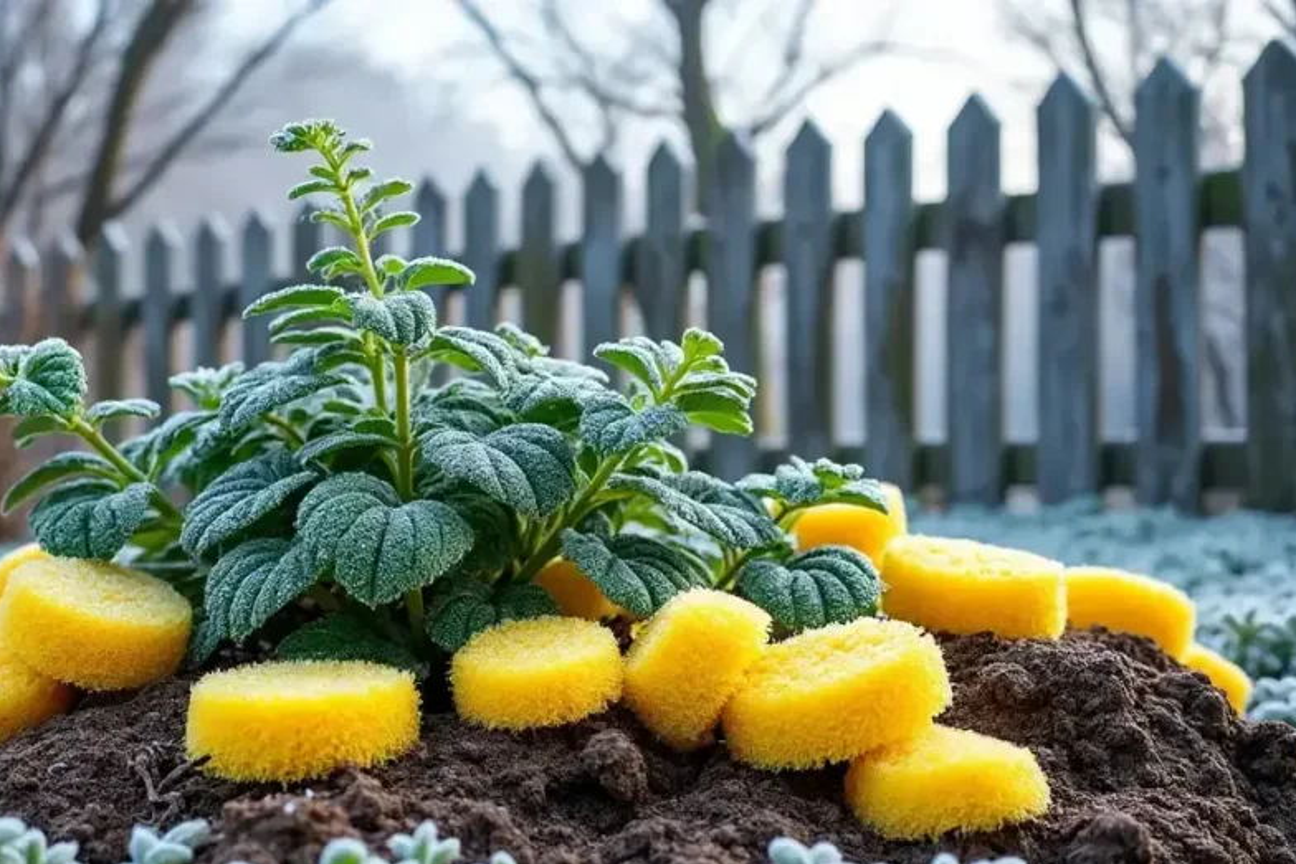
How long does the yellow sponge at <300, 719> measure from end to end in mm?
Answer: 88
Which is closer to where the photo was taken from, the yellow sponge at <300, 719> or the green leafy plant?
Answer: yellow sponge
